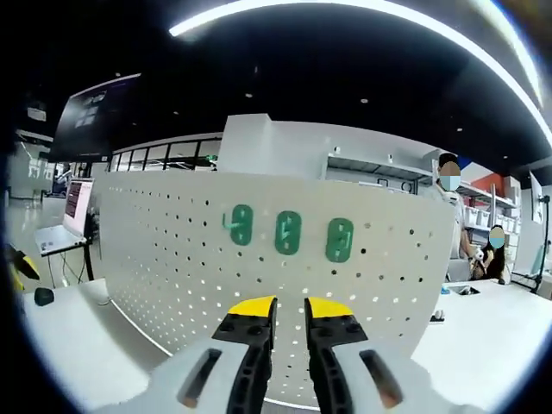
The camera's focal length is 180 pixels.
How much more depth does the pegboard @ (172, 259) have than the surface at (370, 206)? Tell me briefly.
0.052 m.
How much more depth does the surface at (217, 166) have than the surface at (206, 266)? Tell me briefly.
2.536 m.
How much more depth does the surface at (343, 159) have than the surface at (385, 274)? Tell me briefly.
1.945 m.
Find the depth of the surface at (230, 146). Answer in a sentence.
The surface at (230, 146) sits about 2.723 m away.
How far away does the surface at (326, 63) sit from the point where this was shot? Tell me briefly.
About 1.515 m.
Judging from the image, how far is the surface at (230, 146) from the surface at (217, 166)? Answer in a sentence.
I'd say 0.396 m.
